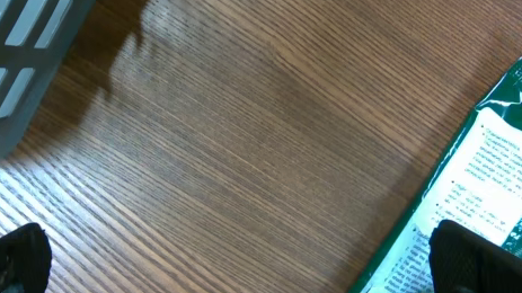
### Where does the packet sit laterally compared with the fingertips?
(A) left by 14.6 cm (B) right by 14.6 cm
(B) right by 14.6 cm

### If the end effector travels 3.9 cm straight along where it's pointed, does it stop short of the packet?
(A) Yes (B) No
(A) Yes

